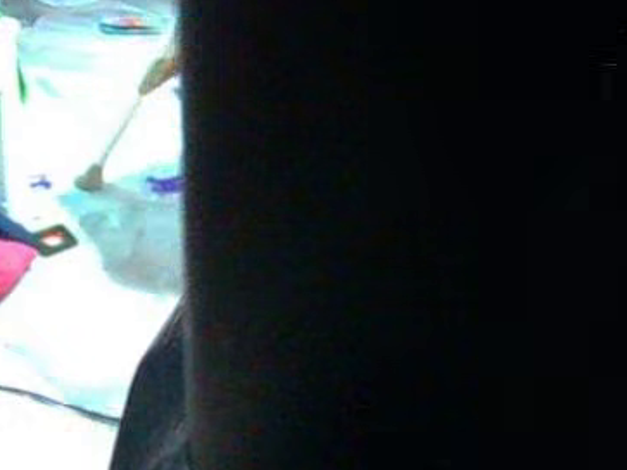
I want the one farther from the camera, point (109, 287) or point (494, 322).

point (109, 287)

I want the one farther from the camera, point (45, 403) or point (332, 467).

point (45, 403)

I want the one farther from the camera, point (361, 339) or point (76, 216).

point (76, 216)

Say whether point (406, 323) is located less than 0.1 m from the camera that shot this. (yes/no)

yes

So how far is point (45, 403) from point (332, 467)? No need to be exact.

1.03 m

